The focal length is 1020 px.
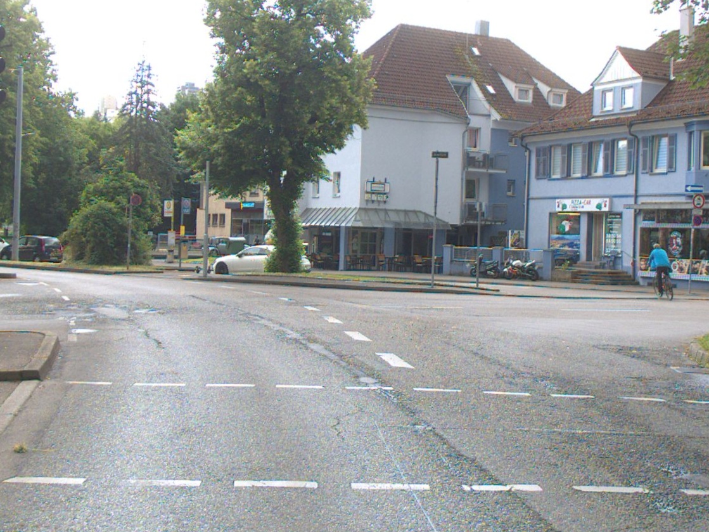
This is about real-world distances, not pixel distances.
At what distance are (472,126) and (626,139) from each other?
13.1 meters

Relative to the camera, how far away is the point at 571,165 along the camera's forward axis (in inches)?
2048

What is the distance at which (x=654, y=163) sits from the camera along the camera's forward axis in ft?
154

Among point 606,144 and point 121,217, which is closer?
point 121,217

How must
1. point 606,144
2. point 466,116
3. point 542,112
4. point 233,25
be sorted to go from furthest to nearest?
point 542,112 > point 466,116 > point 606,144 > point 233,25

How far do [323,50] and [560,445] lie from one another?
2744 centimetres

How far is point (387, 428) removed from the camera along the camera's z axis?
8.20 meters

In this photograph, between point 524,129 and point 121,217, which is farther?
point 524,129

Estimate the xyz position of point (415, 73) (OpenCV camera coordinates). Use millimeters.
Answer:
(3599, -10881, 60292)

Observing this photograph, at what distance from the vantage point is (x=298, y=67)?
1439 inches

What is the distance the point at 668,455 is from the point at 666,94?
141 ft

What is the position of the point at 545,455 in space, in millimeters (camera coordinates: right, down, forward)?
(1367, 1290, 7356)

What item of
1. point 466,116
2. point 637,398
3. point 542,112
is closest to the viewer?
point 637,398

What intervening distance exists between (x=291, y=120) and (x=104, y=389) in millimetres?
27652

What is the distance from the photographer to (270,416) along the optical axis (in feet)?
28.3

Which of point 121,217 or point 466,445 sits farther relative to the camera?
point 121,217

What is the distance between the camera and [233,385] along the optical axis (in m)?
10.3

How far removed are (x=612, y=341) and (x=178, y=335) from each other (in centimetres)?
717

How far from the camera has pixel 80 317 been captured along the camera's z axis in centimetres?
1828

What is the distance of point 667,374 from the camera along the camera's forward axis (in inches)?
495

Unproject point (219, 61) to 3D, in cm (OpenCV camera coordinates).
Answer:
(-468, -675, 3530)

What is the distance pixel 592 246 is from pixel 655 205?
234 inches

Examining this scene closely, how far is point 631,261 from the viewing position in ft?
158
